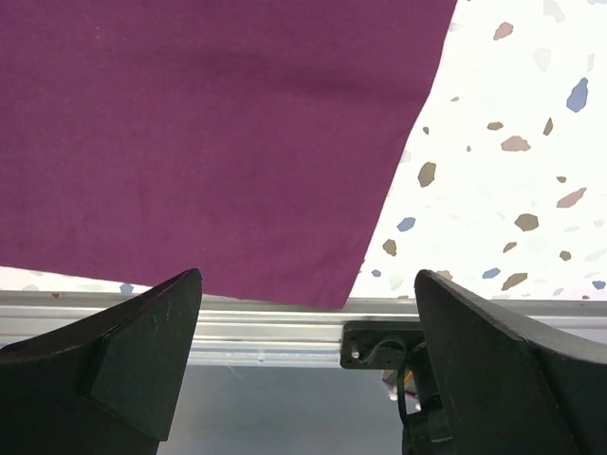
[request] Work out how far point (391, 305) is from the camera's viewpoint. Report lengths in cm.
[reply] 35.8 centimetres from the camera.
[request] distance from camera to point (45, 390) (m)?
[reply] Point (45, 390) sits about 0.062 metres away.
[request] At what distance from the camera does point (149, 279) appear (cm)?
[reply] Roughly 33.2 centimetres.
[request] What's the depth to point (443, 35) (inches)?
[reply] About 8.3 inches.
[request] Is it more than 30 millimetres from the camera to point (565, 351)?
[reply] yes
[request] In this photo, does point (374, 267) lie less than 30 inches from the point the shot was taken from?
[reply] yes
